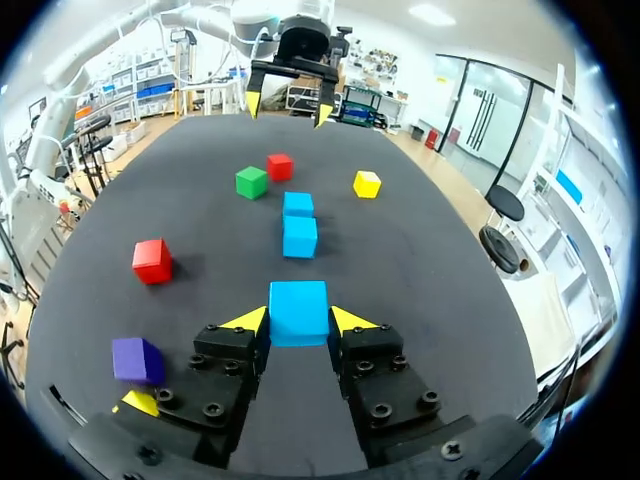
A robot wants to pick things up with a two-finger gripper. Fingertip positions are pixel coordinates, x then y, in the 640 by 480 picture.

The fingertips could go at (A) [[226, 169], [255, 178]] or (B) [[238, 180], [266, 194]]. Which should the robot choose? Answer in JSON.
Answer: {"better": "B", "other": "finger_hits_object"}

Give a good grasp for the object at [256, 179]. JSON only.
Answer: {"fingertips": [[233, 180], [269, 196]]}

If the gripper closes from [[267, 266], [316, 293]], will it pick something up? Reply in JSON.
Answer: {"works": false, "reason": "misses"}

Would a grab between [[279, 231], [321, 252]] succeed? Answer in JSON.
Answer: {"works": true}

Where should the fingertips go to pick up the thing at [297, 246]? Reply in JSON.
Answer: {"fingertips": [[272, 240], [323, 245]]}

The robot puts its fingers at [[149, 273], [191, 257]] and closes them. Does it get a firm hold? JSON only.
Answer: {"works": false, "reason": "finger_hits_object"}

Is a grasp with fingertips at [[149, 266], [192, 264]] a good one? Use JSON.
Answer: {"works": false, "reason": "finger_hits_object"}

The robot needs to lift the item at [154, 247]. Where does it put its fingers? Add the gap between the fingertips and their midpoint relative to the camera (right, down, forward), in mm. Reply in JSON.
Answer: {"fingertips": [[167, 287], [172, 247]], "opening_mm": 48, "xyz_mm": [-131, 32, 171]}

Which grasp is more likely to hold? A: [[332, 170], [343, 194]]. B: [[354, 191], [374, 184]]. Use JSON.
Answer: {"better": "B", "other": "misses"}

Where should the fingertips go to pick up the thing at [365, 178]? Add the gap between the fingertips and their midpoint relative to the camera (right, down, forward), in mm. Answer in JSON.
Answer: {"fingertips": [[351, 176], [380, 201]], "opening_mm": 72, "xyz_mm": [94, -70, 322]}

